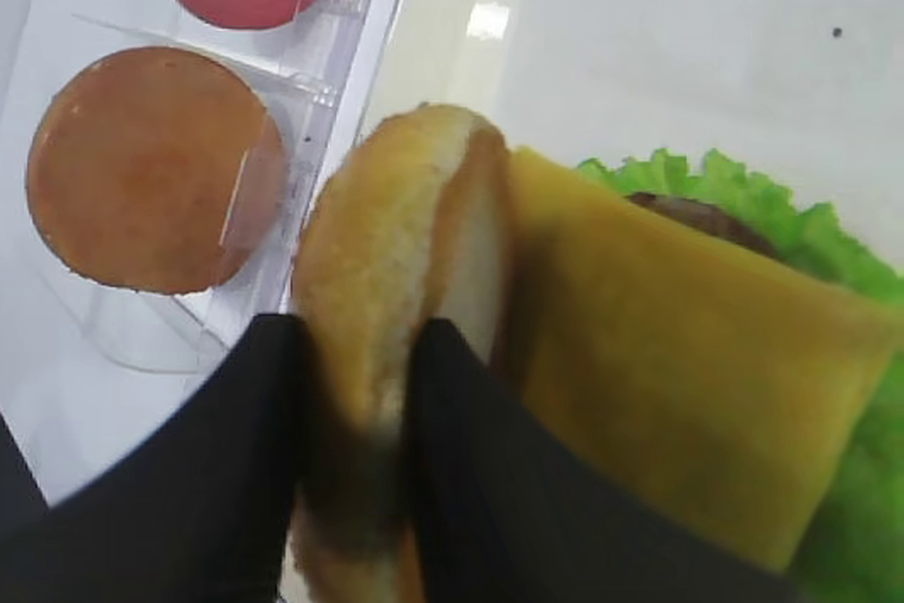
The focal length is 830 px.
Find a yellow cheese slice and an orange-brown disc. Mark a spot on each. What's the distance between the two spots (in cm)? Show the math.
Yellow cheese slice: at (706, 372), depth ≈ 12.3 cm
Orange-brown disc: at (158, 163), depth ≈ 29.4 cm
Difference in the image plane ≈ 12.8 cm
Depth difference = 29.4 − 12.3 = 17.1 cm
Total distance = √(difference in the image plane² + depth difference²) = √(12.8² + 17.1²) = 21.4 cm
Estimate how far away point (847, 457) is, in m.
0.15
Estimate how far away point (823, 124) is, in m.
0.18
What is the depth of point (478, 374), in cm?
9.8
